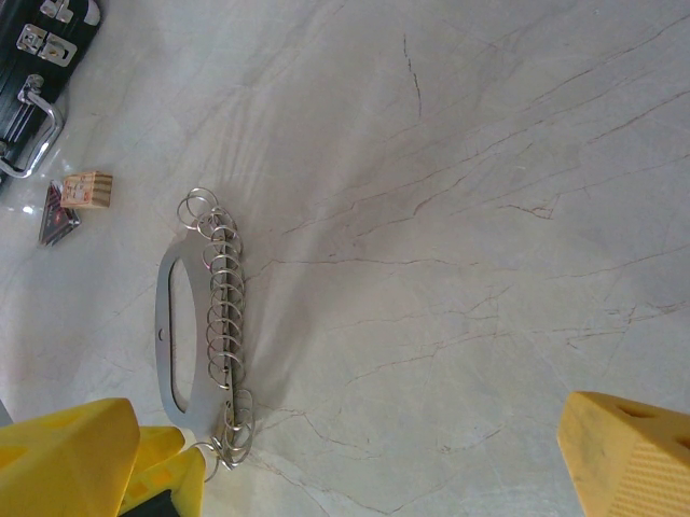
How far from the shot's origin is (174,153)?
1.022ft

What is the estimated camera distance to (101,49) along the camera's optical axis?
39.3 cm

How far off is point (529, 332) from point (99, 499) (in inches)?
5.86

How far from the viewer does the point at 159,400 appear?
29.6 cm

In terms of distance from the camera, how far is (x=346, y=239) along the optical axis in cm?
21.8

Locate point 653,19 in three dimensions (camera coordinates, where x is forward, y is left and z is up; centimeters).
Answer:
(15.2, -11.3, 8.7)

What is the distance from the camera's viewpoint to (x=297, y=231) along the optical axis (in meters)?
0.237

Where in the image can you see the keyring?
[165, 324]

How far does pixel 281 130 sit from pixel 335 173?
5.1 centimetres

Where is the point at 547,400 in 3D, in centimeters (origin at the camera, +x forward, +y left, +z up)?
(16.0, -7.9, -5.3)

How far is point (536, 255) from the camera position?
167mm

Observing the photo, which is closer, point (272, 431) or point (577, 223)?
point (577, 223)

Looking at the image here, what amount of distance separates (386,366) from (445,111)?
0.122 meters

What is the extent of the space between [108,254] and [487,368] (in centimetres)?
31.4

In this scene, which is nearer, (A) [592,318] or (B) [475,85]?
(A) [592,318]

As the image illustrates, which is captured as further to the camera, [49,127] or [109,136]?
[49,127]

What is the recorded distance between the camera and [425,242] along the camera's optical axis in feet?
0.636

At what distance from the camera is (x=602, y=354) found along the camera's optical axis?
0.152 metres
